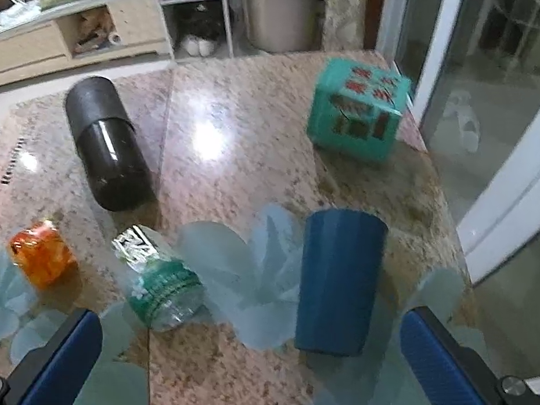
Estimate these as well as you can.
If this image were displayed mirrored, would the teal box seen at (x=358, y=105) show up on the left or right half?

left

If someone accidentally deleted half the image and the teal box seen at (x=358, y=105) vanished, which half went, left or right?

right

